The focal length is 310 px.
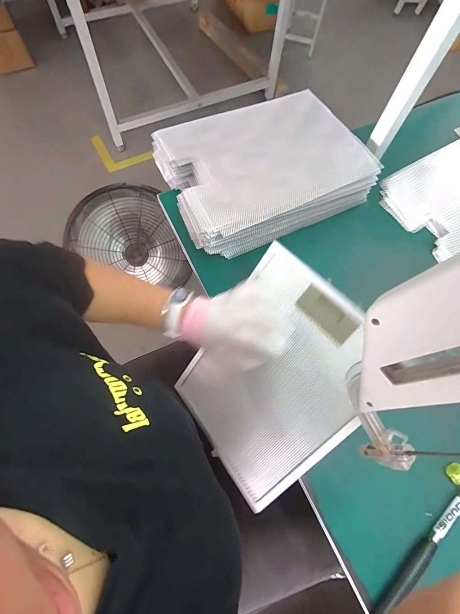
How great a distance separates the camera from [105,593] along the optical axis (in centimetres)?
19.5

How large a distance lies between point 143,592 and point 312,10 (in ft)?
8.453

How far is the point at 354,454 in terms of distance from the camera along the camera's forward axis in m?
0.577

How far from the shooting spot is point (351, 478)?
1.826 ft

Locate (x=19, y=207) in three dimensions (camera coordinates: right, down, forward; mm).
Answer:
(-1116, -524, 1629)

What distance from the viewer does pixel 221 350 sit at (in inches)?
16.45

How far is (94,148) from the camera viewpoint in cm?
162.5

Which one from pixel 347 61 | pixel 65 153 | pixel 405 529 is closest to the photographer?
pixel 405 529

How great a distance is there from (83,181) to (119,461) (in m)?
1.699

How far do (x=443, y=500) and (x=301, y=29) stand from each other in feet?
7.994

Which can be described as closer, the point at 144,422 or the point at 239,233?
the point at 144,422

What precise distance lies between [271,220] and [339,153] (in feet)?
0.611

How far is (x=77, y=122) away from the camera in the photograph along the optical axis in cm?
207.1

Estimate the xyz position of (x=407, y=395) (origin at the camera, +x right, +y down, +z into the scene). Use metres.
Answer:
(0.106, 0.052, 0.183)

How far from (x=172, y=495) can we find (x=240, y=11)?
243.2cm

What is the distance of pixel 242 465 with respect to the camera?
0.514 metres

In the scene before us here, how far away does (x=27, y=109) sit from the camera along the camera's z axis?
1828 millimetres

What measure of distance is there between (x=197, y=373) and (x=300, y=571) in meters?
0.388

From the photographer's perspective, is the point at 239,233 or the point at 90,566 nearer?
the point at 90,566

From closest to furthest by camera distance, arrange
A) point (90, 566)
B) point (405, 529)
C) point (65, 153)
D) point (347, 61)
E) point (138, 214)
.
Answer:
point (90, 566), point (405, 529), point (138, 214), point (65, 153), point (347, 61)

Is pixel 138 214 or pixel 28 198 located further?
pixel 28 198

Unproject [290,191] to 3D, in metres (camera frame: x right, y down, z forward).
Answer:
(0.105, -0.198, 0.529)

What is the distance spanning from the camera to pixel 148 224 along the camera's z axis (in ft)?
3.519
